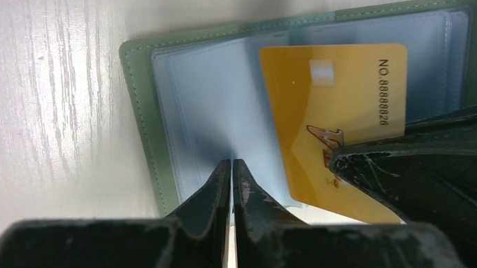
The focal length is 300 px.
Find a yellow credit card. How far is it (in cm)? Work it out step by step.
Pixel: (332, 120)
Edge pixels: (277, 136), (404, 132)
Apparent size = √((404 − 277)² + (136 − 132)²) = 127 px
Physical size ≈ 5.4 cm
Depth = focal length × physical size ÷ apparent size = 300 × 5.4 ÷ 127 = 12.8 cm
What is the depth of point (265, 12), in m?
0.14
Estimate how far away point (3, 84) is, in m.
0.12
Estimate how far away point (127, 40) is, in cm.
12.6
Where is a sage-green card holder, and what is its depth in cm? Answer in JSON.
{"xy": [137, 113], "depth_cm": 13.5}
